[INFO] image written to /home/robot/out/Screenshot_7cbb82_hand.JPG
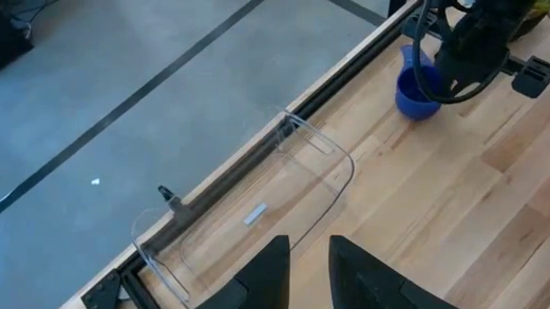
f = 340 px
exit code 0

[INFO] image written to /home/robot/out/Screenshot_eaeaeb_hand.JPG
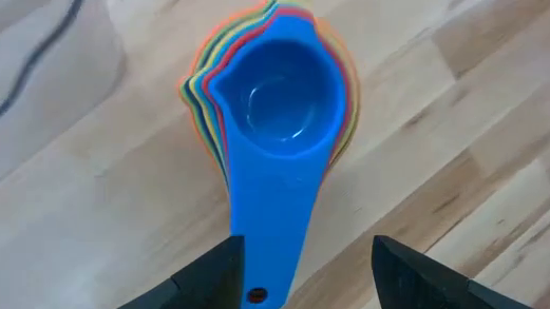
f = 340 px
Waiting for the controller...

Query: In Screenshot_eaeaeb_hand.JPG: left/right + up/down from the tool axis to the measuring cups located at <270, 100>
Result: left: 15 millimetres; up: 42 millimetres
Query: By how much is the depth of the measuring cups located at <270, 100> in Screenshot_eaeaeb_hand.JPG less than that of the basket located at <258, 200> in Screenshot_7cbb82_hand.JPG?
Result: 366 millimetres
